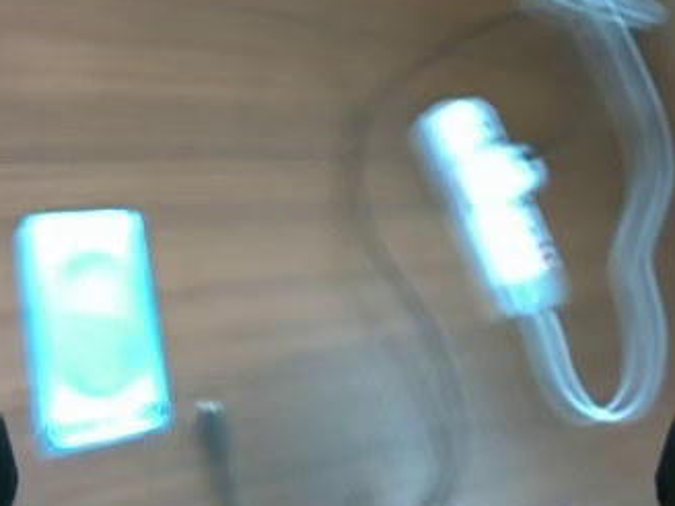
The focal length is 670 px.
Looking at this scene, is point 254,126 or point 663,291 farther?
point 663,291

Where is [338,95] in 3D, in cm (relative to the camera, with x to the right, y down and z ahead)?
(0.1, -14.2, 59.4)

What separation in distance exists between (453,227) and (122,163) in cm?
29.9

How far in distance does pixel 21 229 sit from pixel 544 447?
456 millimetres

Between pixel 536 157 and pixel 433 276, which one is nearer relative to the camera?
pixel 433 276

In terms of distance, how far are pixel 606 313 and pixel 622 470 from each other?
0.496ft

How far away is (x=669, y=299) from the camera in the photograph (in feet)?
2.468

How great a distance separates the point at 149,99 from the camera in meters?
0.498

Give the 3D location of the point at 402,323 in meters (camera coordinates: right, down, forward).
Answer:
(0.053, 0.058, 0.555)

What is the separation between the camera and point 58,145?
0.453 m

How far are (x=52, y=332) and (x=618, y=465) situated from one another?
0.512 meters

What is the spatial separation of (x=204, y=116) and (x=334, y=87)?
0.133 meters

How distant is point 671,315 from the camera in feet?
2.444

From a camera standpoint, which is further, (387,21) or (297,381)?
(387,21)

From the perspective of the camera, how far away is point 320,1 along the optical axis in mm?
617

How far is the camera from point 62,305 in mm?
422

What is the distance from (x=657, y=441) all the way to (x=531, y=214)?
257mm

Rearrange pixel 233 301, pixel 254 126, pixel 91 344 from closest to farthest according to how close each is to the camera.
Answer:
1. pixel 91 344
2. pixel 233 301
3. pixel 254 126

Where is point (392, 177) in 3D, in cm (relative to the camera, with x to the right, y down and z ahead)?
(4.9, -6.8, 59.6)

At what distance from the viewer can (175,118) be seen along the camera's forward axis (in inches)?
19.88

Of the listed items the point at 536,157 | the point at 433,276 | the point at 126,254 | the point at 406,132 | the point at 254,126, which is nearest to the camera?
the point at 126,254

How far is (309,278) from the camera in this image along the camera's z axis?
1.716 feet

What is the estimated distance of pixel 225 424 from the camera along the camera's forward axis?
0.456 meters
